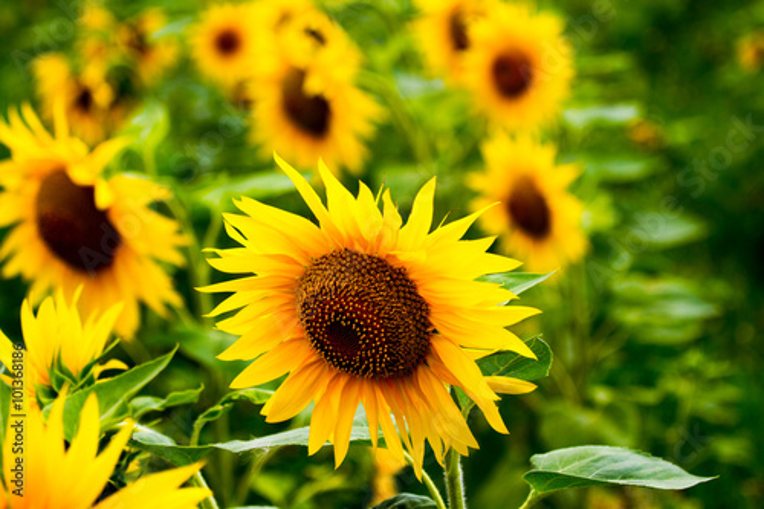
The distance from the camera to the broad green leaf near [237, 445] comes out to 0.64 m.
The distance between the lens and the green leaf near [604, 470] is 0.65 m.
The actual distance between the broad green leaf near [237, 445] and the sunflower near [365, 317] is close to 0.11 m.
